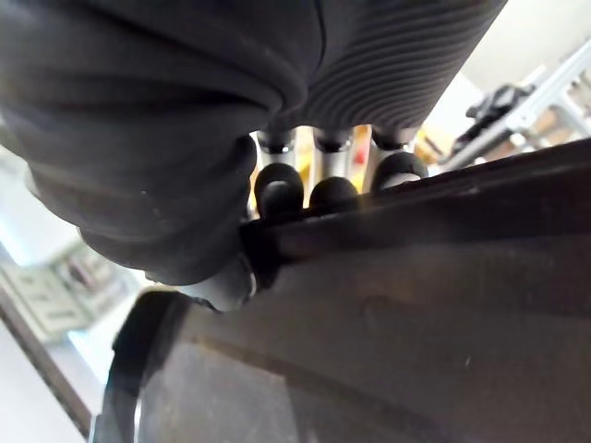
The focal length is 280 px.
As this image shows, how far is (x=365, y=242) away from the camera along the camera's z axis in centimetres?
8.6

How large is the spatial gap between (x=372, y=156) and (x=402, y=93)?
40mm

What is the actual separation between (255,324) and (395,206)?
0.238ft

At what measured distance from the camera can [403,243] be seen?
0.264 ft

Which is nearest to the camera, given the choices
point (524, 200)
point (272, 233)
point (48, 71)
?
point (48, 71)

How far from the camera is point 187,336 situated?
0.148 m

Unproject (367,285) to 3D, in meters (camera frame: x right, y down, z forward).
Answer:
(0.024, 0.016, 0.086)

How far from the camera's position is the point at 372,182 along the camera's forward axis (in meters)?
0.110

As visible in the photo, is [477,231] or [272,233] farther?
[272,233]

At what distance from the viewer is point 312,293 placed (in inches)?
3.87

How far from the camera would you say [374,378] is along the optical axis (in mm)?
79

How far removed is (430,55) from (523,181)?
3.5 centimetres

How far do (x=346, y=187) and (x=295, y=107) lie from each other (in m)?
0.048

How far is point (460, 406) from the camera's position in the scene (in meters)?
0.065

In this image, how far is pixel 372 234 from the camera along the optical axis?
8.3 centimetres

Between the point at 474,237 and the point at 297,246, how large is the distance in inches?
2.06

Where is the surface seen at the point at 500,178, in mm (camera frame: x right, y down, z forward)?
(47, -12, 61)

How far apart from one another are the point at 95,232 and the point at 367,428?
0.281 feet

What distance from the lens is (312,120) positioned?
0.090 metres

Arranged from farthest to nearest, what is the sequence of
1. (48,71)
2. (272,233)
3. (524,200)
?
(272,233) → (524,200) → (48,71)

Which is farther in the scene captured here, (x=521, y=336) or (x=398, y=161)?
(x=398, y=161)

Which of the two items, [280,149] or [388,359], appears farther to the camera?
[280,149]

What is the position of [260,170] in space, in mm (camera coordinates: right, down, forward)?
(-11, -26, 117)
